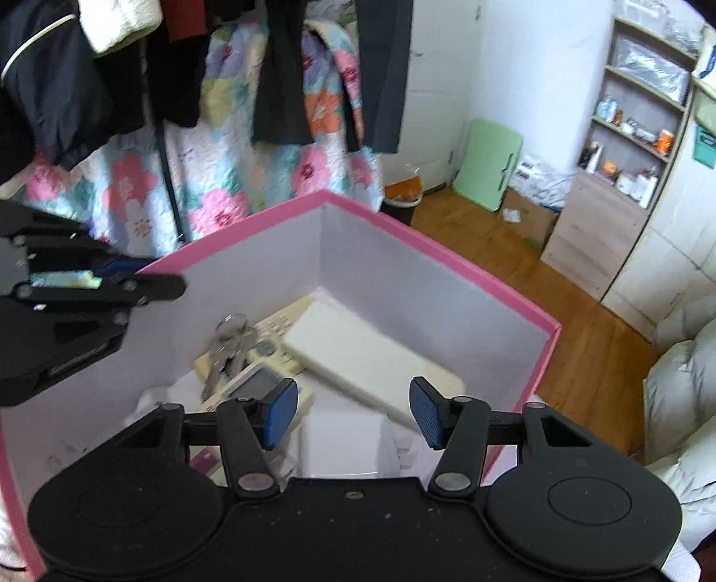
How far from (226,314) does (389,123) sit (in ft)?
2.292

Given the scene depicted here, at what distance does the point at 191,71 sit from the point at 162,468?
2.008ft

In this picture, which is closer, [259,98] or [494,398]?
[494,398]

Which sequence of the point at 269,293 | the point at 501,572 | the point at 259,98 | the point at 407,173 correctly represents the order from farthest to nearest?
the point at 407,173 → the point at 259,98 → the point at 269,293 → the point at 501,572

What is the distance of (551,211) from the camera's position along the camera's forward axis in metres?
1.633

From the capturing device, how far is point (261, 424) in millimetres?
93

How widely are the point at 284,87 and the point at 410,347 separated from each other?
0.759m

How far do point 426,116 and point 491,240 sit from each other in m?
0.811

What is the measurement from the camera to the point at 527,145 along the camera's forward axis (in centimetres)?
168.8

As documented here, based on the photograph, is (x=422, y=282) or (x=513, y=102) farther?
(x=513, y=102)

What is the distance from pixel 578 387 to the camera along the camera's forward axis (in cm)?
112.5

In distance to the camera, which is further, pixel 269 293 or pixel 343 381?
pixel 269 293

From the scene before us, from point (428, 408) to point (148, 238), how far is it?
833 millimetres

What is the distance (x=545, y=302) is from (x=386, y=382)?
154.9 cm

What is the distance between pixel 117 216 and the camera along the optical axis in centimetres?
58.1

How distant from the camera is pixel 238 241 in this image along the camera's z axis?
0.727 ft

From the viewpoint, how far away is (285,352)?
24.9 cm

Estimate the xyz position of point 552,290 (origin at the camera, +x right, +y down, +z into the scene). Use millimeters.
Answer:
(1036, -103, 1548)

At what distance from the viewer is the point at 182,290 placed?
0.640 ft

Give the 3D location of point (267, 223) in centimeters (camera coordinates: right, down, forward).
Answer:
(-6.6, -6.3, 23.4)

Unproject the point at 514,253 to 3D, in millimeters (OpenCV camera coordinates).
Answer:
(907, -325, 1745)

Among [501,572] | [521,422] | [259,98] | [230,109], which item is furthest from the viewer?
[259,98]

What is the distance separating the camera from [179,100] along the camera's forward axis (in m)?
0.443
